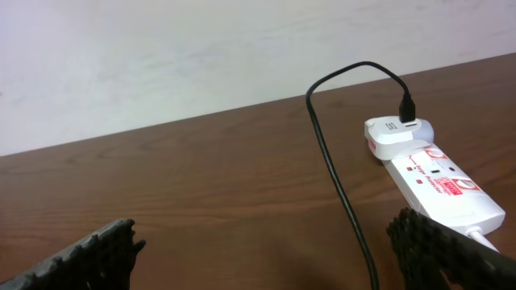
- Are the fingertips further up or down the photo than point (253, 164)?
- Down
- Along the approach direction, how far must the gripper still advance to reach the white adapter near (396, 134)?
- 8.3in
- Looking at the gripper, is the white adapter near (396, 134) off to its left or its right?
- Right
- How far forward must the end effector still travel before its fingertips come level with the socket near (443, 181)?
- 6.2in
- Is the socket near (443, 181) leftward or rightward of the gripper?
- Right
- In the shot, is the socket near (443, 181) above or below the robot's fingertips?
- Above
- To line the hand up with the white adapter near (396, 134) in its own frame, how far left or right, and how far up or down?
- 6.4in to the right, then 1.8in down
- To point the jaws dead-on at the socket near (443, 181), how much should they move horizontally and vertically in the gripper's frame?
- 7.7in to the right, then 3.0in down
